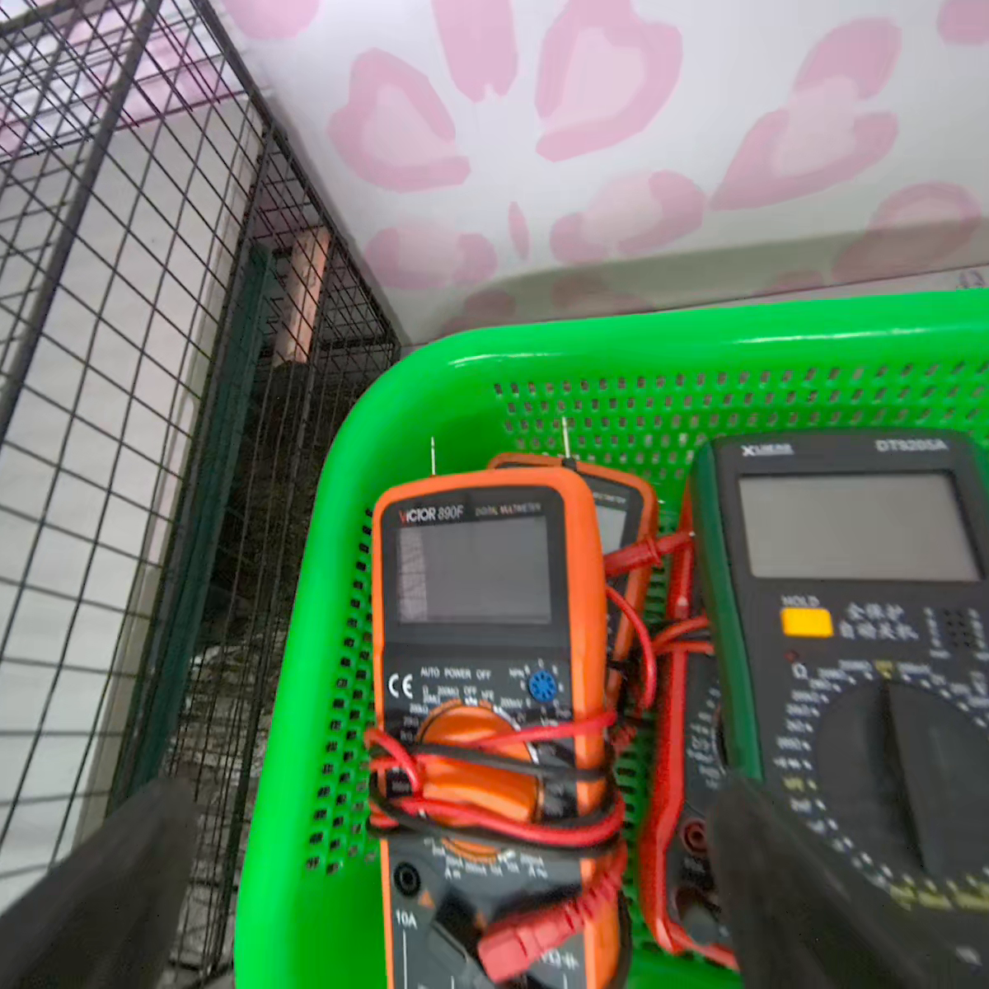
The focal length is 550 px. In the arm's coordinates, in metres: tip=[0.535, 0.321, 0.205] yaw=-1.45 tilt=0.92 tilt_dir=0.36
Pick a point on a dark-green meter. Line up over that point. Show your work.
Dark-green meter: at (880, 664)
Going straight down, the gripper lands at: (532, 792)
Gap right in the image ≈ 0.100 m
Gap up in the image ≈ 0.032 m
Image right, in the arm's axes = (cos(yaw), sin(yaw)) = (cos(-1.45), sin(-1.45)) = (0.121, -0.993)
Image up, in the arm's axes = (-sin(yaw), cos(yaw)) = (0.993, 0.121)
Move = gap right × image right + gap up × image up = 0.100 × (0.121, -0.993) + 0.032 × (0.993, 0.121) = (0.044, -0.095) m
New position = tip + move = (0.535, 0.321) + (0.044, -0.095) = (0.579, 0.226) m
Length of the move = √(0.044² + (-0.095)²) = 0.105 m
Lined up before moving (within 0.02 m)? 0.105 ≥ 0.02, so no
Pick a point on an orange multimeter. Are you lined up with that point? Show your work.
Orange multimeter: at (495, 801)
Going straight down, the gripper lands at: (532, 792)
Gap right in the image ≈ -0.011 m
Gap up in the image ≈ -0.002 m
Image right, in the arm's axes = (cos(yaw), sin(yaw)) = (cos(-1.45), sin(-1.45)) = (0.121, -0.993)
Image up, in the arm's axes = (-sin(yaw), cos(yaw)) = (0.993, 0.121)
Move = gap right × image right + gap up × image up = -0.011 × (0.121, -0.993) + (-0.002) × (0.993, 0.121) = (-0.003, 0.011) m
New position = tip + move = (0.535, 0.321) + (-0.003, 0.011) = (0.532, 0.332) m
Length of the move = √((-0.003)² + 0.011²) = 0.011 m
Lined up (within 0.02 m)? 0.011 < 0.02, so yes
